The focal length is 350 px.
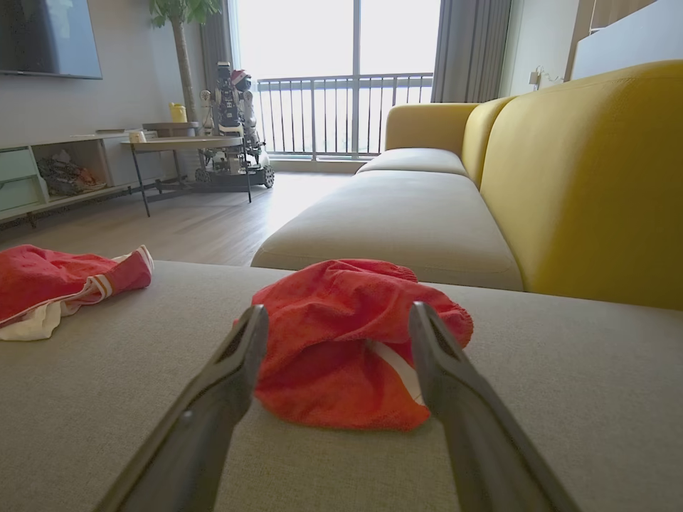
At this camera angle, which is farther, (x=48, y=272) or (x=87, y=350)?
(x=48, y=272)

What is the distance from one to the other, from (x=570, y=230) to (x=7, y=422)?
2.348ft

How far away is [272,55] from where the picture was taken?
3.626 metres

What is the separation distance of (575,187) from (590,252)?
102mm

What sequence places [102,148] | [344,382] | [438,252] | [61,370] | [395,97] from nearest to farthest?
[344,382] → [61,370] → [438,252] → [102,148] → [395,97]

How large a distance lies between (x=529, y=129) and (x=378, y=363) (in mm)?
780

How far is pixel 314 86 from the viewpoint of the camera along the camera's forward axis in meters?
3.618

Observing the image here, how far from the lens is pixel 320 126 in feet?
12.276

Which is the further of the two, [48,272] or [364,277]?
[48,272]

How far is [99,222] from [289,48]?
8.409 ft

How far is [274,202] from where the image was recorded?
2.535 meters

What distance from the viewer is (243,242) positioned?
1.769 m

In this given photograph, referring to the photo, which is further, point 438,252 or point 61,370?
point 438,252

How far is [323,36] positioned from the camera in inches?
135.83

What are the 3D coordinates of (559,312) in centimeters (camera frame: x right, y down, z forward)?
(25.3, 6.6, 41.5)

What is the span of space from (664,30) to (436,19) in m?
2.743

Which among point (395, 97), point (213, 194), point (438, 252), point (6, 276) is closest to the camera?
point (6, 276)

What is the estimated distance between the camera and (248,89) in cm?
284.9

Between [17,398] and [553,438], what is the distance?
1.414 ft

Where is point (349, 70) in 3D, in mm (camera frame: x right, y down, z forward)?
(83, -1832, 3493)

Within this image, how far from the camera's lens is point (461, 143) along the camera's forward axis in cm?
244.1

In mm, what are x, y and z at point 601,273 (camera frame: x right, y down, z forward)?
(398, 27, 546)

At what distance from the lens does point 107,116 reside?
2.586 meters
